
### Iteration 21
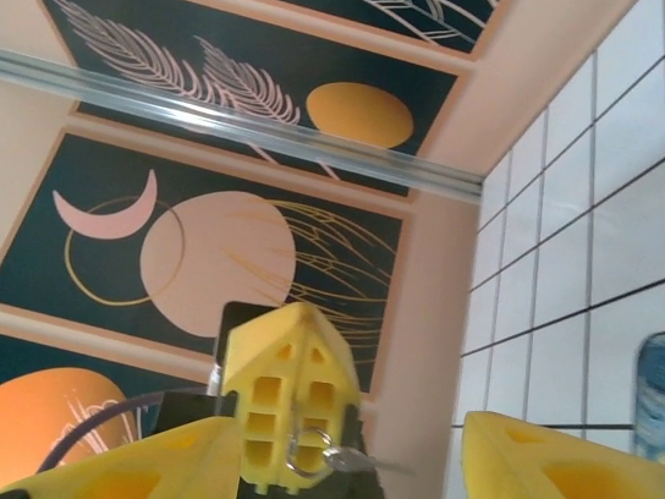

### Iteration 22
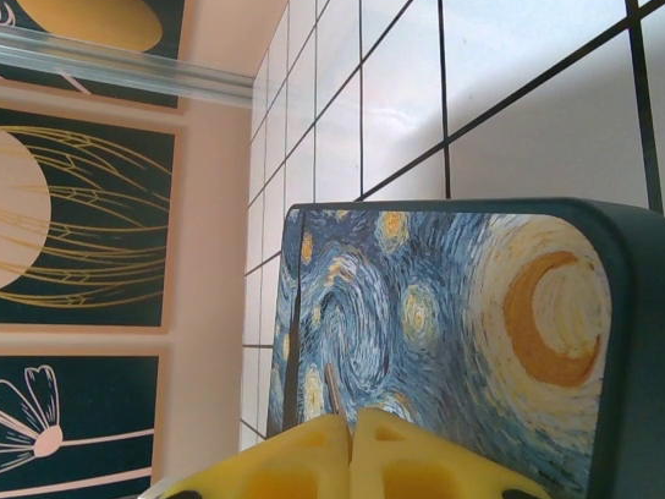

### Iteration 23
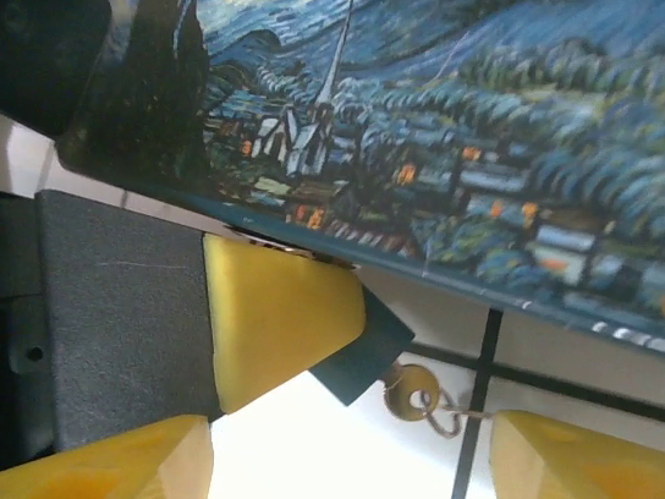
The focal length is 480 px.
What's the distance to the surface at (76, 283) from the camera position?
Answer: 9.1 centimeters
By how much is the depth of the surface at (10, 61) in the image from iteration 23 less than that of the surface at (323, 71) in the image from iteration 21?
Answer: 60.8 centimeters
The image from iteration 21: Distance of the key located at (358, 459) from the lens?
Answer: 17.3 centimeters
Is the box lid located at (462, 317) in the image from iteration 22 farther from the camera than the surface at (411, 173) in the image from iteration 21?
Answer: no
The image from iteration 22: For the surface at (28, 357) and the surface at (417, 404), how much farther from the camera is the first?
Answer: 55.4 centimeters
